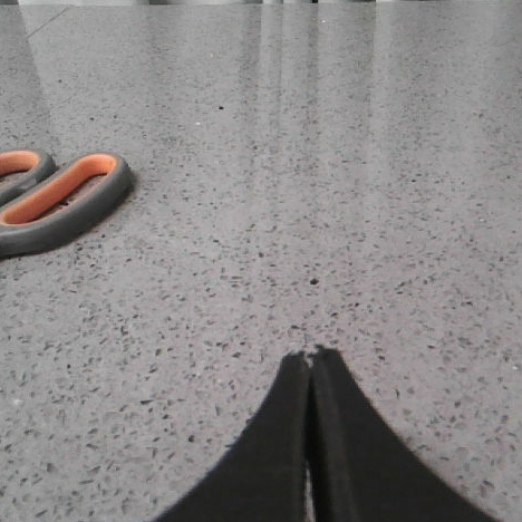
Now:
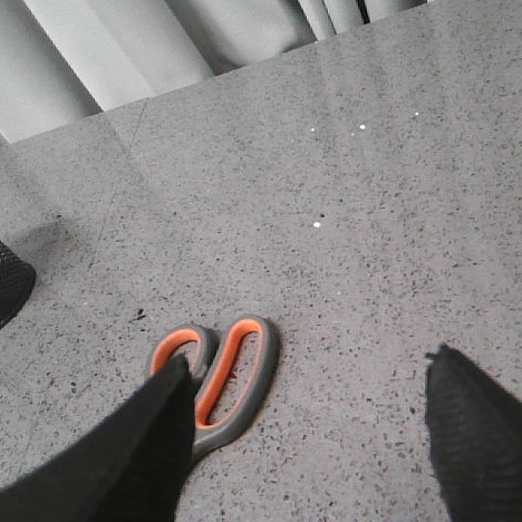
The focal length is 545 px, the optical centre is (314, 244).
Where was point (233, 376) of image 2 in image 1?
[65, 204]
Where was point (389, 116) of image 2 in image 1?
[315, 58]
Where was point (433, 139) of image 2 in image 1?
[351, 79]
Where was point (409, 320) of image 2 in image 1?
[283, 190]
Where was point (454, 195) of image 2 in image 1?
[359, 116]
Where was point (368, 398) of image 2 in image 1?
[216, 240]
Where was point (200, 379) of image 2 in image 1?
[22, 190]
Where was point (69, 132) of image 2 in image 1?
out of view
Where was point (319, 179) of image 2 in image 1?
[228, 84]
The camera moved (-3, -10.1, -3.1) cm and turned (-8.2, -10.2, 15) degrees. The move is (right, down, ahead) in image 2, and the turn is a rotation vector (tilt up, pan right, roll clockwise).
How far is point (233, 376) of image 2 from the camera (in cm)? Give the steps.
Match in image 1: (65, 204)
Lens distortion: small
Without the rotation = (65, 204) rotated by (8.2, 10.2, -15) degrees = (160, 181)
Disparity in y = 181 - 376 = -195 px
Pixels from centre = 181 - 244 = -63 px
Depth = (focal length * move down - pixels from centre * move ahead) / disparity = (545 * (-10.1) - (-63) * (-3.1)) / (-195) = (-5504.5 - 195.3) / (-195) = -5699.8 / (-195) = 29.2 cm
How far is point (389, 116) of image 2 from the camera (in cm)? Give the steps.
Match in image 1: (315, 58)
Lens distortion: small
Without the rotation = (315, 58) rotated by (8.2, 10.2, -15) degrees = (352, -42)
Disparity in y = -42 - 116 = -158 px
Pixels from centre = -42 - 244 = -286 px
Depth = (focal length * move down - pixels from centre * move ahead) / disparity = (545 * (-10.1) - (-286) * (-3.1)) / (-158) = (-5504.5 - 886.6) / (-158) = -6391.1 / (-158) = 40.5 cm
